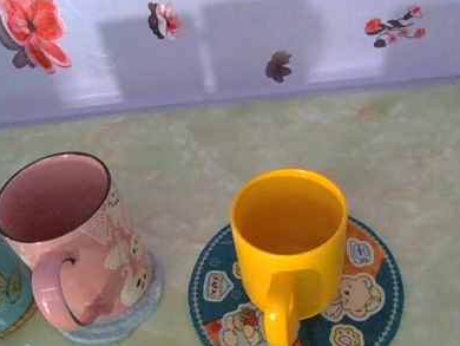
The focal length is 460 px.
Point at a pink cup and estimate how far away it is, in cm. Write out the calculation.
Pixel: (60, 213)
Edges: (34, 161), (113, 319)
Span in the image = √((113 - 34)² + (319 - 161)²) = 177 px
Physical span ≈ 13.9 cm
Depth = focal length · physical span / span in the image = 460 · 13.9 / 177 = 36.1 cm
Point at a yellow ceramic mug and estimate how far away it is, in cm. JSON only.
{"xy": [288, 215], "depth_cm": 37.0}
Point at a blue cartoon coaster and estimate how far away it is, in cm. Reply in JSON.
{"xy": [343, 339], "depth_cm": 35.9}
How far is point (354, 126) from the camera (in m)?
0.513
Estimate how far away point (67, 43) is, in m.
0.546
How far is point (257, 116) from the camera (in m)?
0.546
